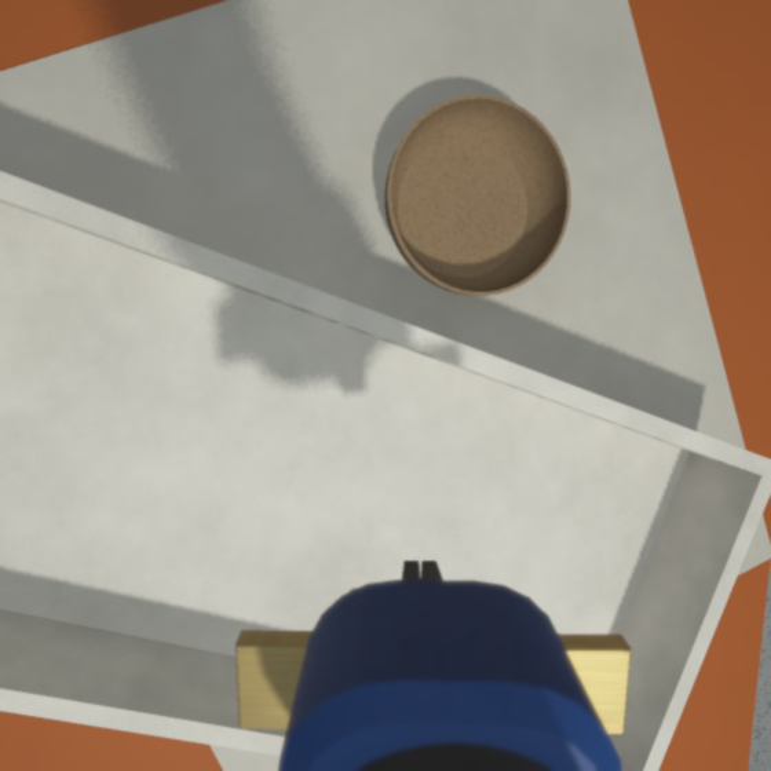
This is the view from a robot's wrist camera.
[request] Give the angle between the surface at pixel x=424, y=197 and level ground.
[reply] about 0 degrees
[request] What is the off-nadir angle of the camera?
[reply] about 14 degrees
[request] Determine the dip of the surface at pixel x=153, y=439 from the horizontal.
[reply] about 0 degrees
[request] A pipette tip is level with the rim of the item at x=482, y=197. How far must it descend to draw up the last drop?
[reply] about 0.024 m
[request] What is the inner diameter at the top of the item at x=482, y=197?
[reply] about 0.083 m
